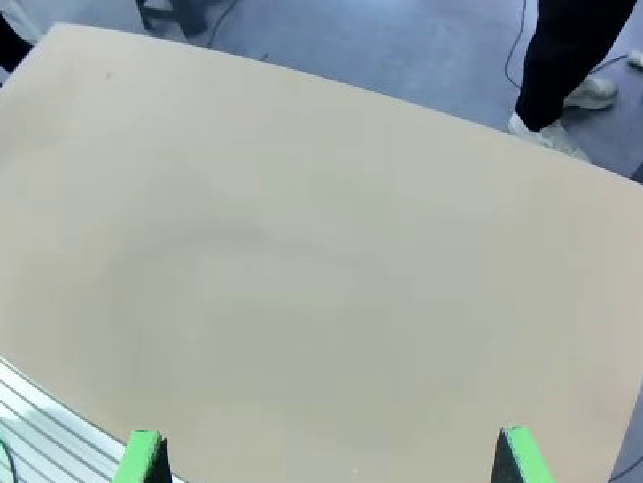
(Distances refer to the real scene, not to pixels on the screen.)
[INFO] the spot at pixel (457, 307) to the spot at pixel (105, 373) dist: 462 mm.
[INFO] distance from camera to the spot at pixel (387, 369): 665 mm.
[INFO] depth excess of the spot at pixel (446, 29) over the spot at pixel (616, 390): 1475 mm.
[INFO] shallower of the spot at pixel (12, 313) and the spot at pixel (563, 446): The spot at pixel (563, 446).
[INFO] camera depth of the spot at pixel (457, 307): 686 mm.
[INFO] the spot at pixel (105, 373) depth estimate: 718 mm.
[INFO] distance from the spot at pixel (387, 369) to the spot at pixel (616, 390): 278 mm.
